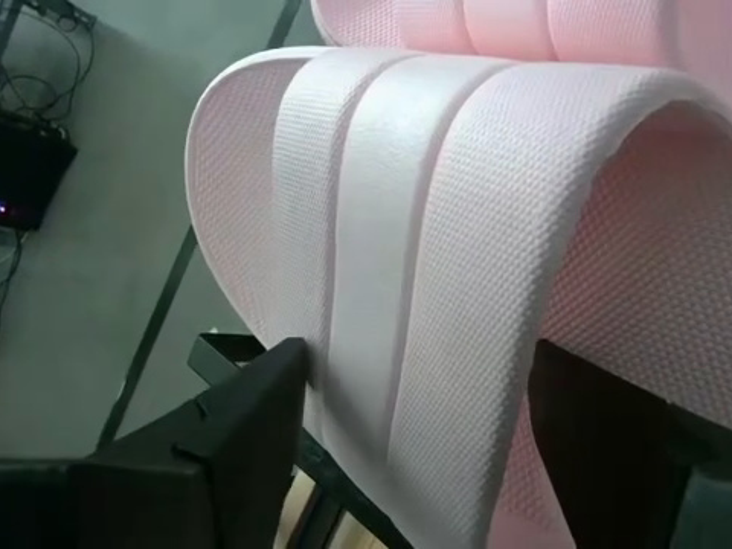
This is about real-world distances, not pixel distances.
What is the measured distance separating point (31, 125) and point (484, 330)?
2.709 m

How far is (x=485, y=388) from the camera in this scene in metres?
0.086

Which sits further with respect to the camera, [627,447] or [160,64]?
[160,64]

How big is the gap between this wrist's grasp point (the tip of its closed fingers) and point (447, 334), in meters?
0.019

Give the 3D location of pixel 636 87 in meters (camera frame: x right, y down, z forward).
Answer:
(0.043, -0.030, 0.077)

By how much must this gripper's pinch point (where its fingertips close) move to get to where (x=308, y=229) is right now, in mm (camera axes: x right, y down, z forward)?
(-27, -31, 8)

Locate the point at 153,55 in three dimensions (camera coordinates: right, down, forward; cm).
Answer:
(-88.7, -91.4, 208.3)

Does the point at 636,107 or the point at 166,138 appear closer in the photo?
the point at 636,107

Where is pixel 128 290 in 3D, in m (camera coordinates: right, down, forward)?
(-0.933, 0.063, 1.966)

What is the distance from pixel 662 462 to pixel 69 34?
299.0 centimetres

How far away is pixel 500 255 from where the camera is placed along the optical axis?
0.269 feet

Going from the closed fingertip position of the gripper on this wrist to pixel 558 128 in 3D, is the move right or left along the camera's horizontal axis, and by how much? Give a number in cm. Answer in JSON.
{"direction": "right", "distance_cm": 1.8}

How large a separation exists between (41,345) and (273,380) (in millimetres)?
2615

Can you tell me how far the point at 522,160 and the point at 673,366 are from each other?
64mm

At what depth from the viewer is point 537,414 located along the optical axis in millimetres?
97

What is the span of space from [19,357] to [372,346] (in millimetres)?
2778

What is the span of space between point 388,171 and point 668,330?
0.072 metres

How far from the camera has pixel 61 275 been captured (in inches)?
87.96

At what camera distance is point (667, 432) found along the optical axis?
0.211ft

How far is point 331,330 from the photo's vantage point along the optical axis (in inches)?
4.54

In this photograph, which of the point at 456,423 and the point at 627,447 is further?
the point at 456,423

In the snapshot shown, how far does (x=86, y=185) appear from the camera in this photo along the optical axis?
223.0 centimetres

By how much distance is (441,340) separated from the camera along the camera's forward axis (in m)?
0.094

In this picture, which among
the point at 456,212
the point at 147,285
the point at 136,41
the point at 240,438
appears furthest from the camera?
the point at 136,41

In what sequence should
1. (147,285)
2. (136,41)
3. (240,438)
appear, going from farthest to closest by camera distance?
(136,41)
(147,285)
(240,438)

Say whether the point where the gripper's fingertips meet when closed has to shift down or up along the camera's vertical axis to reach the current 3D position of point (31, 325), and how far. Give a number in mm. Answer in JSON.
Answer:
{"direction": "down", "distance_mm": 217}

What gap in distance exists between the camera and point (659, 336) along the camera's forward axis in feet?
0.355
